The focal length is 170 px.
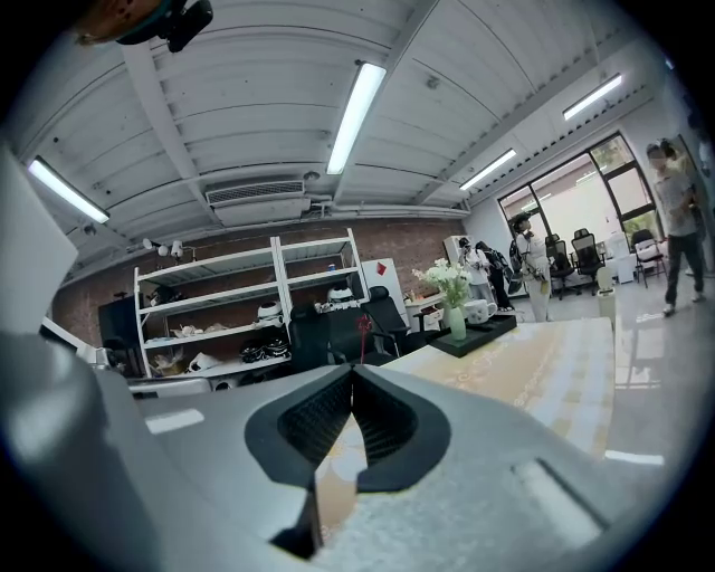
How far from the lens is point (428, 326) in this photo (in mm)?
2398

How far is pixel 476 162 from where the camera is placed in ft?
7.602

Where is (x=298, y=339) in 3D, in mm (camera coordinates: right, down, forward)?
(-518, 540, 1501)

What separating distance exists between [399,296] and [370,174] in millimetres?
1946

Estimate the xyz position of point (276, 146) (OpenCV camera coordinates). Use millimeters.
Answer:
(-878, -1531, 1514)

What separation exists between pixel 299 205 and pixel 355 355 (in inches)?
84.32

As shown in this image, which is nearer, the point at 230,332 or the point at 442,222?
the point at 230,332

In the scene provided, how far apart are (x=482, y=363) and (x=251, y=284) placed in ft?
8.714

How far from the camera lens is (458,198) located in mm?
3661

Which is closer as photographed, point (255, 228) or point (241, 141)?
point (241, 141)

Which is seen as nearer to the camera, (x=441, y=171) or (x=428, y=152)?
(x=428, y=152)

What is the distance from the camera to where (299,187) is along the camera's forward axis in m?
2.007

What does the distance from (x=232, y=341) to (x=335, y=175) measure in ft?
9.272

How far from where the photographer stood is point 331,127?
4.789 feet

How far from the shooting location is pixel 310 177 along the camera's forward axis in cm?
171.5

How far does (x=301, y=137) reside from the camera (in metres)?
1.495

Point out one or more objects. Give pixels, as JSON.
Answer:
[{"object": "star stick", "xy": [365, 325]}]

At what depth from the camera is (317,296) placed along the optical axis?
2.509m
